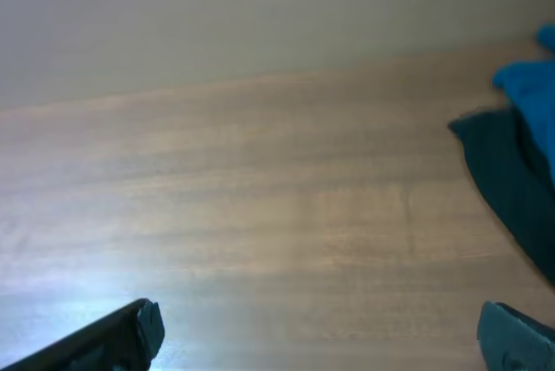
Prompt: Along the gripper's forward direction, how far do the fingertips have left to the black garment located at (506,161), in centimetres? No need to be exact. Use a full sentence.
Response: The gripper's remaining advance to be level with the black garment is 27 centimetres.

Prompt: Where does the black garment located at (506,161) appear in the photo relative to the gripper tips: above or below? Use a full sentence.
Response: In the photo, the black garment located at (506,161) is above the gripper tips.

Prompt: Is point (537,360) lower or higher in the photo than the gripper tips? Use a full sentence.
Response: In the photo, point (537,360) appears lower than the gripper tips.

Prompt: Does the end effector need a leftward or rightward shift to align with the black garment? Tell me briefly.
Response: Measured against the claw, the black garment lies right.

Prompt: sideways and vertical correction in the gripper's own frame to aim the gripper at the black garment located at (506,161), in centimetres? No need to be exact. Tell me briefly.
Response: Go 19 centimetres to the right and 5 centimetres down.

